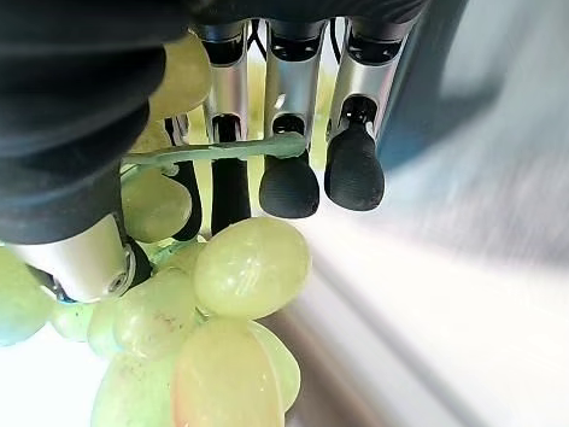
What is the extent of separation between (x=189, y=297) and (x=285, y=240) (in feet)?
0.088

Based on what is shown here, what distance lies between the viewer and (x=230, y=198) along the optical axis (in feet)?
0.397

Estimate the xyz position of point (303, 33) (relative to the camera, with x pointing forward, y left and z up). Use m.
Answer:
(0.121, -0.005, 0.055)

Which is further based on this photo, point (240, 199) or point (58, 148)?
point (240, 199)

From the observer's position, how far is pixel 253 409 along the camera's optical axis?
0.244 ft

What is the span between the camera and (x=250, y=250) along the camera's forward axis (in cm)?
8.9

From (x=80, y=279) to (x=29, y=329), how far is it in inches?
1.66

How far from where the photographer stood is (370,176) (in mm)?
125

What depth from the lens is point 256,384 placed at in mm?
77

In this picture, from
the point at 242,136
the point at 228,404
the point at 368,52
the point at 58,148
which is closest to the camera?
the point at 58,148

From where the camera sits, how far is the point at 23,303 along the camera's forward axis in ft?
0.316

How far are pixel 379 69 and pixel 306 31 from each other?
0.027 metres

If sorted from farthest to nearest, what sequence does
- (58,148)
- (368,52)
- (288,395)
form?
(368,52) > (288,395) > (58,148)

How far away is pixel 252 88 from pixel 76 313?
110 mm

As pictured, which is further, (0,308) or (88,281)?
(0,308)

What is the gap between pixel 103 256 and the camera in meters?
0.073

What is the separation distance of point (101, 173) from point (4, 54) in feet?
0.068

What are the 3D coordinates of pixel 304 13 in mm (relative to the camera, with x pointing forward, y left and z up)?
(92, -4, 46)

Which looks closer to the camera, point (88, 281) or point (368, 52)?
point (88, 281)

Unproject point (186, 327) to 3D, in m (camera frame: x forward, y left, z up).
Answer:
(0.088, 0.023, -0.027)

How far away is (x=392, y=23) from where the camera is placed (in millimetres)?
105

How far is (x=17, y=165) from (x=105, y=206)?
1.9 centimetres

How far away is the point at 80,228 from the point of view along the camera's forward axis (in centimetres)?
6.1
